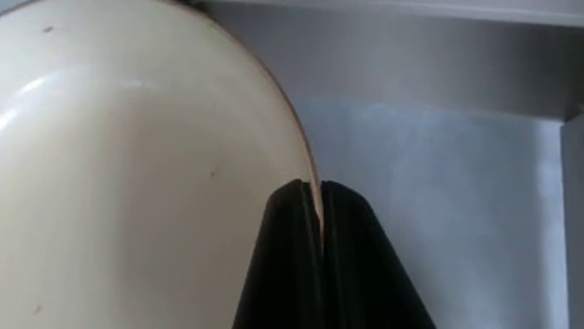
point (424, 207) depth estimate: 28.7 inches.
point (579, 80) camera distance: 23.8 inches.
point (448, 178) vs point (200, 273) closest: Point (200, 273).
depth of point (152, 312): 6.6 inches.
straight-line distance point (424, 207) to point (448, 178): 1.9 inches.
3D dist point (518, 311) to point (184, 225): 25.6 inches.
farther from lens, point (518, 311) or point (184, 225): Point (518, 311).
